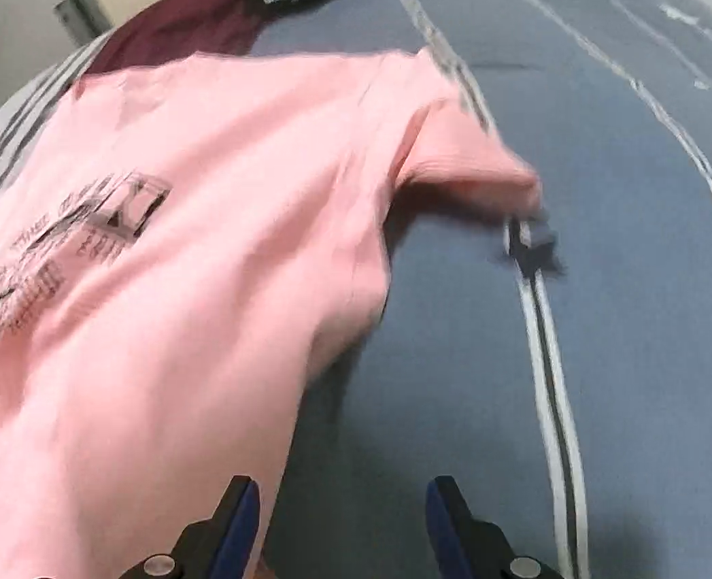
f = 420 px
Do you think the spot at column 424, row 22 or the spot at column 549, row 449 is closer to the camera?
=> The spot at column 549, row 449.
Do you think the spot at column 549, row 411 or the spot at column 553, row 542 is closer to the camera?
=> The spot at column 553, row 542.
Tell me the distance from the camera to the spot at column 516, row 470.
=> 17.1 centimeters.
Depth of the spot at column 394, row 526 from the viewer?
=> 16.6 centimeters.
